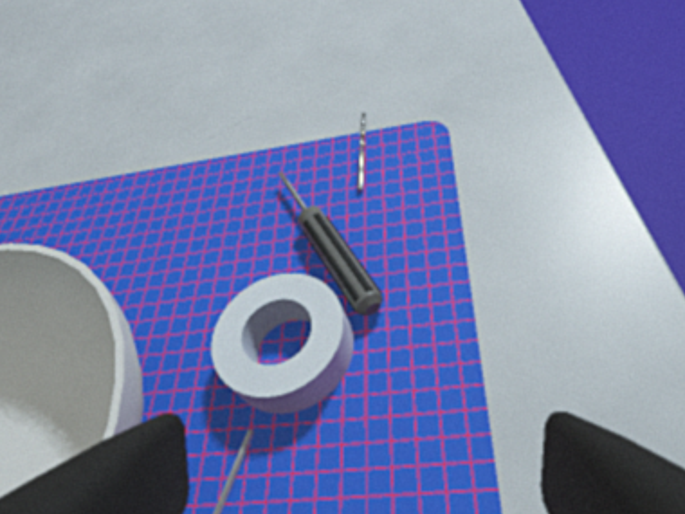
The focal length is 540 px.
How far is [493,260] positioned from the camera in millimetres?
248

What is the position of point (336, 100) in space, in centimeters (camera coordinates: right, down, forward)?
(-0.4, -10.0, 34.8)

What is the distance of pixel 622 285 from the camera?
22.5 centimetres

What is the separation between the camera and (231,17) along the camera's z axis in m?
0.446

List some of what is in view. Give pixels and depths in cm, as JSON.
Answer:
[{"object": "screwdriver", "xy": [337, 257], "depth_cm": 25.4}]

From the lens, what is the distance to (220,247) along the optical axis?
0.297 m

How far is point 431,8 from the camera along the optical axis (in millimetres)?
383

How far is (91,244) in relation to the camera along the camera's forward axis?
32.5 cm

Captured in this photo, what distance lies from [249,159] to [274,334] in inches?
4.99

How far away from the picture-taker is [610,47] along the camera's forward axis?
139.3cm

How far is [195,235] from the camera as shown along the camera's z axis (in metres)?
0.307

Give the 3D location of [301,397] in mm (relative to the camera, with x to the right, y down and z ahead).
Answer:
(-16, 57, 221)
